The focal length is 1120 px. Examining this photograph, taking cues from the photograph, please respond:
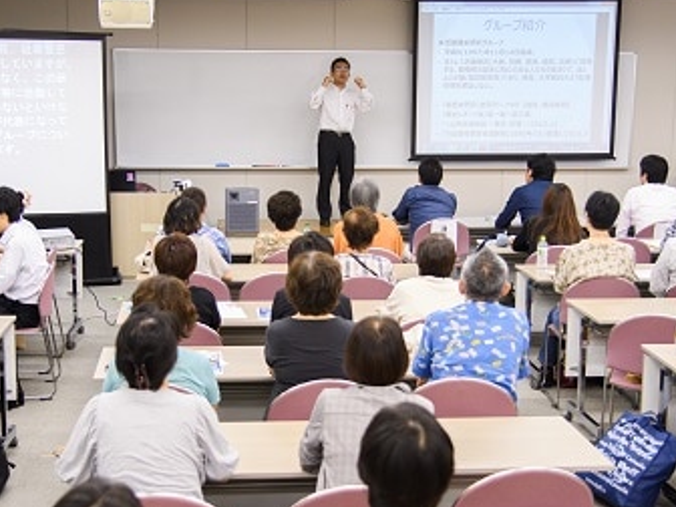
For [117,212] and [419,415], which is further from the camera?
[117,212]

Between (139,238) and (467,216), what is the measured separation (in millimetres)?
3593

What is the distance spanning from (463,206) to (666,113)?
2.48 m

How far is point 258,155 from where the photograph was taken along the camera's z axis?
1204cm

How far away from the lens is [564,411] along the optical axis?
701 centimetres

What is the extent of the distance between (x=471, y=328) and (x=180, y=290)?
46.7 inches

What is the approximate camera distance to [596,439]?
6.32 meters

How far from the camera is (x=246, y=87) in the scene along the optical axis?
11939 millimetres

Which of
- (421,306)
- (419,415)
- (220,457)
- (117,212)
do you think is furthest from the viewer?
(117,212)

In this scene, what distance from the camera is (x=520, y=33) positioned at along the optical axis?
12049mm

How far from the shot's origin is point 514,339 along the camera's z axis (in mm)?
4560

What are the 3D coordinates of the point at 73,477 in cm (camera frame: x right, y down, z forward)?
(-79, 67, 330)

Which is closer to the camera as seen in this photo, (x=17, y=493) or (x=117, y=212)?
(x=17, y=493)

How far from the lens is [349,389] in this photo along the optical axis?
3.37 metres

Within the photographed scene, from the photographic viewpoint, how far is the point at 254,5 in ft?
39.2

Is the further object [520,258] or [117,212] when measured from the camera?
[117,212]

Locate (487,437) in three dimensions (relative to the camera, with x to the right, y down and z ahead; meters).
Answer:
(0.53, 0.65, 3.94)

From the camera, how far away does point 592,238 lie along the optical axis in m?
7.09

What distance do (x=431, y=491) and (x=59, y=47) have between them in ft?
29.5

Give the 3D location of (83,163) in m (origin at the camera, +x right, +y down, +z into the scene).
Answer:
(-2.43, -0.85, 10.69)

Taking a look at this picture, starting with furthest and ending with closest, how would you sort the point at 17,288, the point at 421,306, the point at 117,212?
1. the point at 117,212
2. the point at 17,288
3. the point at 421,306

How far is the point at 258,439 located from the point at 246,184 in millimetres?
8370

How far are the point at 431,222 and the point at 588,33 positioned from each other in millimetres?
4366
